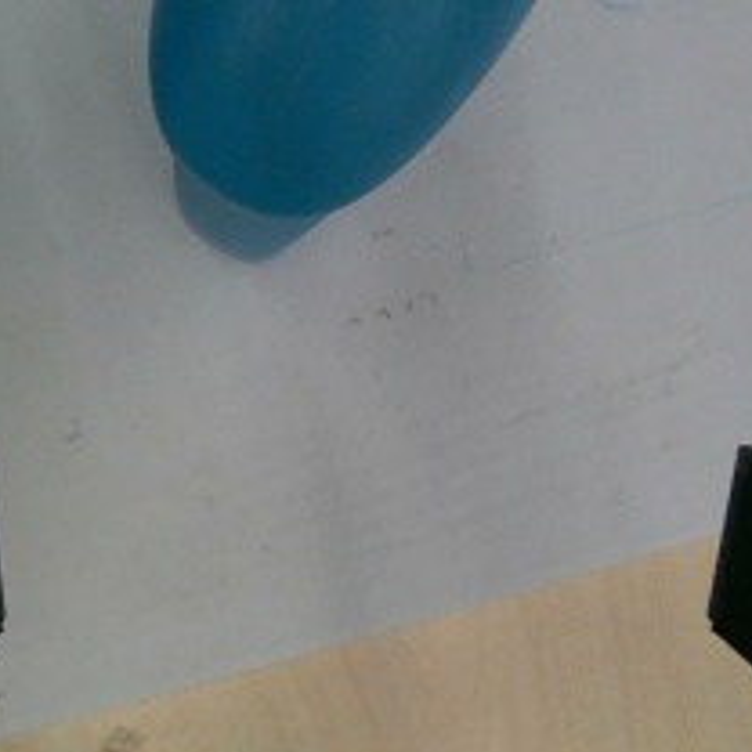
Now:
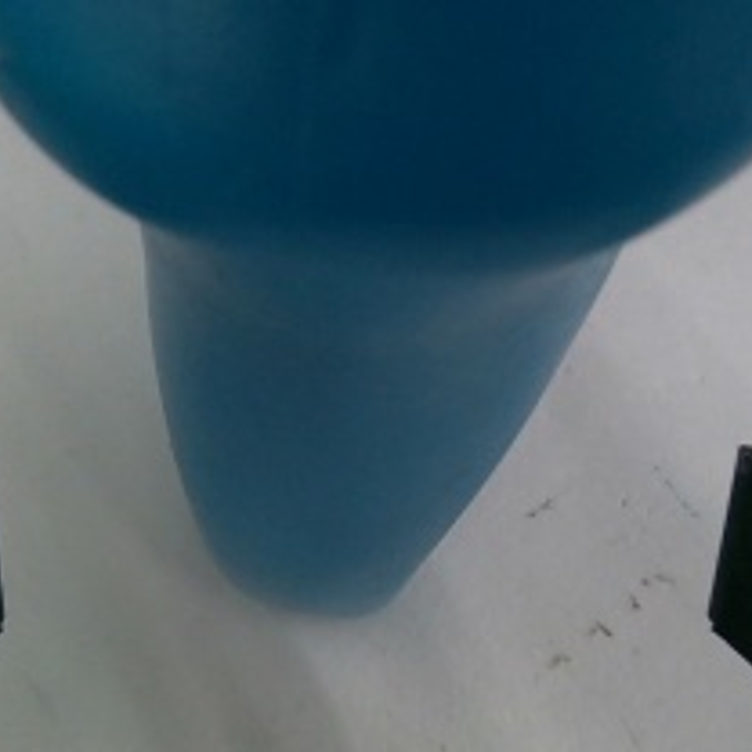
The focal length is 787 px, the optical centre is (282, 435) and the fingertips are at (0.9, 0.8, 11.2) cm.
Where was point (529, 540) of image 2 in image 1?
[369, 249]
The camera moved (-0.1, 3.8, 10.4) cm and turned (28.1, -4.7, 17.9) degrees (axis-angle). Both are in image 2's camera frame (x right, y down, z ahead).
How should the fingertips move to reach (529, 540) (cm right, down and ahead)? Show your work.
In image 1: (369, 249)
Lens distortion: small
Without the rotation = (369, 249) rotated by (-28.1, 4.7, -17.9) degrees = (434, 608)
Disparity in x = 434 − 529 = -95 px
Pixels from centre = 434 − 282 = 152 px
Depth = (focal length × move right − pixels from centre × move ahead) ÷ disparity = (787 × (-0.1) − 152 × 10.4) ÷ (-95) = (-78.7 − 1580.8) ÷ (-95) = -1659.5 ÷ (-95) = 17.5 cm
Right of the camera = (x − centre x) × depth ÷ focal length = (529 − 282) × 17.5 ÷ 787 = 5.5 cm
Down from the camera = (y − centre y) × depth ÷ focal length = (540 − 435) × 17.5 ÷ 787 = 2.3 cm
From the fingertips = (right, down, depth) − fingertips = (5.5, 2.3, 17.5) − (0.9, 0.8, 11.2) = (4.6, 1.5, 6.3) cm
Between the fingers? no
